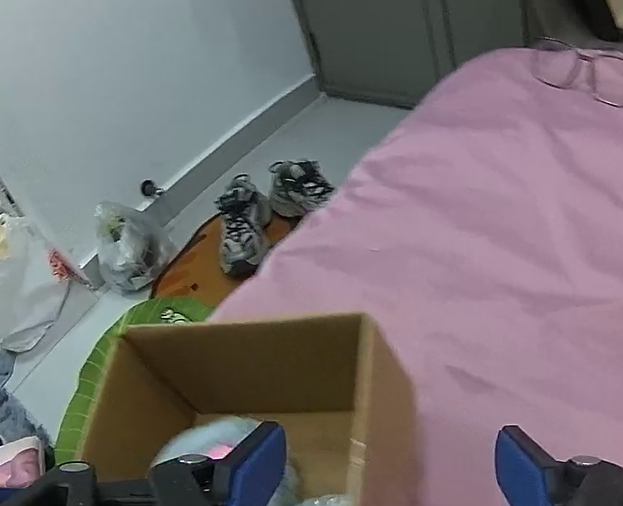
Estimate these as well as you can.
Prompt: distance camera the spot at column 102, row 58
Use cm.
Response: Around 119.9cm

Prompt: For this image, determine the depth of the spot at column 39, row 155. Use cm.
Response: Around 117.3cm

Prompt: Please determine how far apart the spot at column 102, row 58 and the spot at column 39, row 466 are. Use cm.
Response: Around 91.5cm

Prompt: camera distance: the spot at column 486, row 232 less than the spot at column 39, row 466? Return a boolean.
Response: True

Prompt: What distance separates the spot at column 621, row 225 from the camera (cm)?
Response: Around 36.0cm

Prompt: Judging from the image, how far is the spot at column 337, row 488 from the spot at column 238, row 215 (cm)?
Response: Around 91.7cm

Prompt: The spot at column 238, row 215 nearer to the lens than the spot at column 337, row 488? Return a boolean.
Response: False

